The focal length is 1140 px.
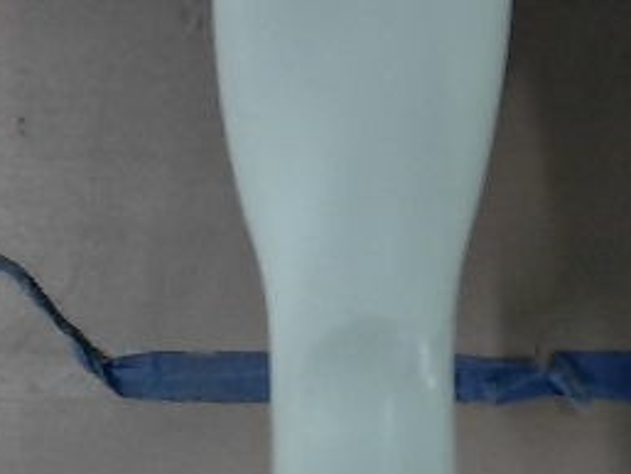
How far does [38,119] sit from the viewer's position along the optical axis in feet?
0.710

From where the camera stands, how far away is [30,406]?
22.5 cm

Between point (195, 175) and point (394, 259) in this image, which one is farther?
point (195, 175)

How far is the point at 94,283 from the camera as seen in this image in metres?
0.219

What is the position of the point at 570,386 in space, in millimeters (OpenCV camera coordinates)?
(47, 27, 208)

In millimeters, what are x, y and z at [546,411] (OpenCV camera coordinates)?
(43, 32, 210)

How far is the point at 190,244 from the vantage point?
21.6 centimetres

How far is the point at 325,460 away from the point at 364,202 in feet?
0.107

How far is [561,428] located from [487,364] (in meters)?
0.018

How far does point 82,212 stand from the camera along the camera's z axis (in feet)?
0.715

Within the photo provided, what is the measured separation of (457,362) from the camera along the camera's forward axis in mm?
210

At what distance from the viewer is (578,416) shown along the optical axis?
0.209 metres

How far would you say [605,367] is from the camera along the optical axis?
20.7 cm

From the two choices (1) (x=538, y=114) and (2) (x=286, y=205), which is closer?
(2) (x=286, y=205)

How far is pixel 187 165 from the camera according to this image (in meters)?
0.213

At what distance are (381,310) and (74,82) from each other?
97 mm

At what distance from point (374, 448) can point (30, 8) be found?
11.7cm

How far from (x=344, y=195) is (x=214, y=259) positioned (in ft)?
0.248

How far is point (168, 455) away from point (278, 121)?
0.099 meters

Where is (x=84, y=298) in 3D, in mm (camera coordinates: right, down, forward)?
(-45, 12, 220)

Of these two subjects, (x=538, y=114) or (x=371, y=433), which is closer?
(x=371, y=433)
